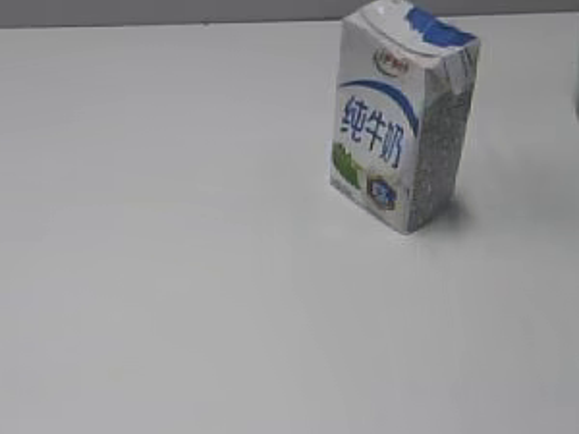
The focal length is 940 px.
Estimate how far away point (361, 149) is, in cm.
50.9
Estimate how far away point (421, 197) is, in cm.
50.4
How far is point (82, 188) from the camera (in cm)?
55.3
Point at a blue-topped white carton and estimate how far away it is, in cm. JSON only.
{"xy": [408, 70], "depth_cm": 45.8}
